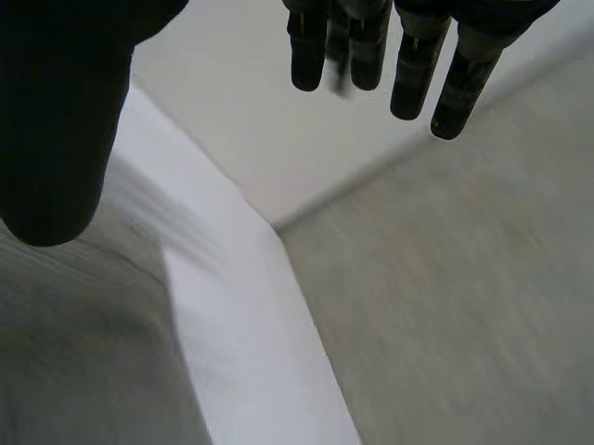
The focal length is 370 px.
Depth comparison between pixel [120, 345] and pixel [436, 207]: which is farther?
a) pixel [436, 207] b) pixel [120, 345]
a)
Determine whether pixel [481, 125] is positioned farther from the camera than pixel [31, 400].
a) Yes b) No
a)
Please report the distance between the lens and pixel [541, 337].
a) 54cm b) 81cm
a)
